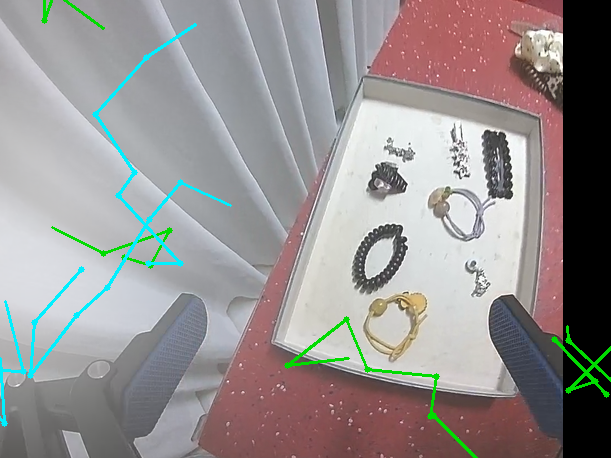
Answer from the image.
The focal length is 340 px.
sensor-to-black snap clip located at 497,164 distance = 287mm
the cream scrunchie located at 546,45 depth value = 287mm
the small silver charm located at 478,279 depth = 265mm
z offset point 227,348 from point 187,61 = 383mm
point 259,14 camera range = 387mm
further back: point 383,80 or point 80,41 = point 383,80
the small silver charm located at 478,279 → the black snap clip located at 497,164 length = 121mm
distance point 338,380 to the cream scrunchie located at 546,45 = 464mm
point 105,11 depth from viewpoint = 215mm
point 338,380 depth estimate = 273mm
